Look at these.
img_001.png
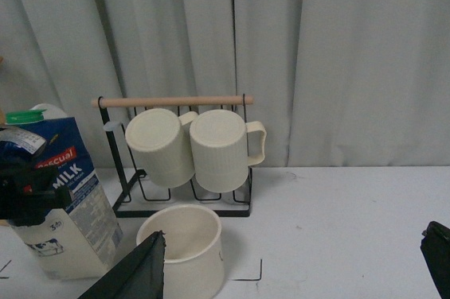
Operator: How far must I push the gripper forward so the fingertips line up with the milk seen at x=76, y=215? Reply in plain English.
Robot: I'd say 7.5 inches.
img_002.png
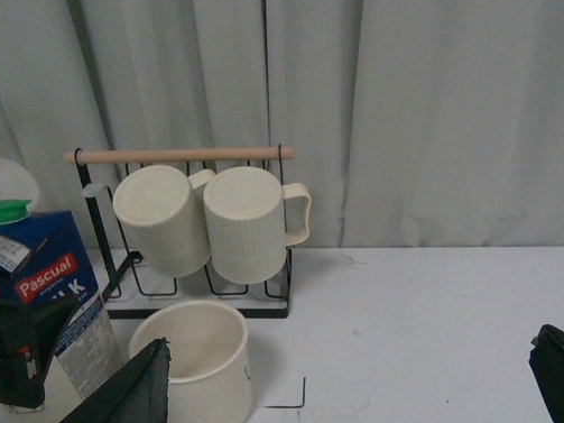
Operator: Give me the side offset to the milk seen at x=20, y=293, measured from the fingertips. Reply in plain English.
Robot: Around 7.3 inches to the left.
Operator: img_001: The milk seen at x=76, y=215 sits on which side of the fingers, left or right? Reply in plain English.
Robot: The answer is left.
